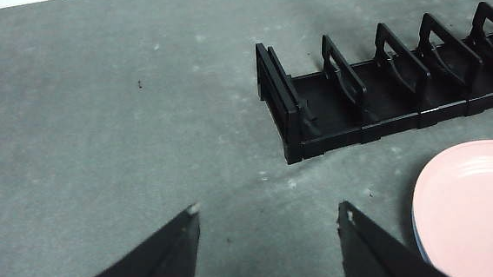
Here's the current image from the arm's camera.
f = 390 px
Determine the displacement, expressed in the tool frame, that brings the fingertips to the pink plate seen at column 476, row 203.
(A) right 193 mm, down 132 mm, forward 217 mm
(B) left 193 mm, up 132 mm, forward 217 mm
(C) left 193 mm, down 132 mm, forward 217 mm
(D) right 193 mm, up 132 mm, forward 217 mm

(A) right 193 mm, down 132 mm, forward 217 mm

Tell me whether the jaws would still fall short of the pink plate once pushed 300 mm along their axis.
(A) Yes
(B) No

(B) No

